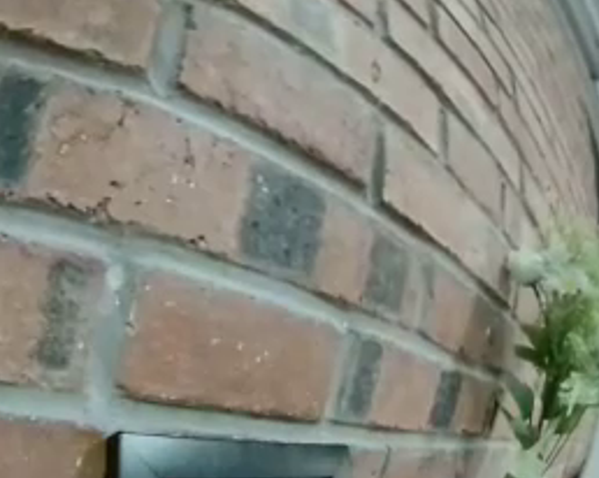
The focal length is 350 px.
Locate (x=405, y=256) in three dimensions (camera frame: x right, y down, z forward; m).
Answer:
(0.060, 0.008, 0.217)

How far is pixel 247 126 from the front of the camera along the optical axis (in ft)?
0.492

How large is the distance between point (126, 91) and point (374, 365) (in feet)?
0.563

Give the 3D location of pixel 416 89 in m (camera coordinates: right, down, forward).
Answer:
(0.080, -0.098, 0.253)

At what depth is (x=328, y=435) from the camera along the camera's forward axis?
16.4cm

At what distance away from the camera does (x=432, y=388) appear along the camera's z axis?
23.5 cm

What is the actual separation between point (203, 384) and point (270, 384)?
0.108ft

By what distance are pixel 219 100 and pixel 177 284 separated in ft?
0.248

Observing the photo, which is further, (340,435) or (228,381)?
(340,435)

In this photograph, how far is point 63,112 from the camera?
10.0 cm

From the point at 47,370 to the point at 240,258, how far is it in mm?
83

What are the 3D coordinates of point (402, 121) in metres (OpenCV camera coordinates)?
(0.063, -0.070, 0.233)

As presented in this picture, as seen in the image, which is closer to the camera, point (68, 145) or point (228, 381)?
point (68, 145)

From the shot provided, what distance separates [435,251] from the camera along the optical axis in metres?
0.242

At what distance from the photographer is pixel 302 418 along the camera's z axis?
0.153 metres

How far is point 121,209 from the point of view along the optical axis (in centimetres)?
10.8

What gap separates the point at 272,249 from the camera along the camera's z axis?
15.0 centimetres

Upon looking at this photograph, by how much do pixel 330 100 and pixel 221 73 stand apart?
0.061 m

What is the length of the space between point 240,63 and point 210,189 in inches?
2.37

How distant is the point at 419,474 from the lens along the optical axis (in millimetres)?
228

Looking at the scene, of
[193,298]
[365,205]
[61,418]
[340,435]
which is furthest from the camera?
[365,205]

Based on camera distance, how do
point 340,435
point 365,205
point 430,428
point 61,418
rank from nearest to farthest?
point 61,418 < point 340,435 < point 365,205 < point 430,428

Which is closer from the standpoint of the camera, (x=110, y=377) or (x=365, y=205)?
(x=110, y=377)
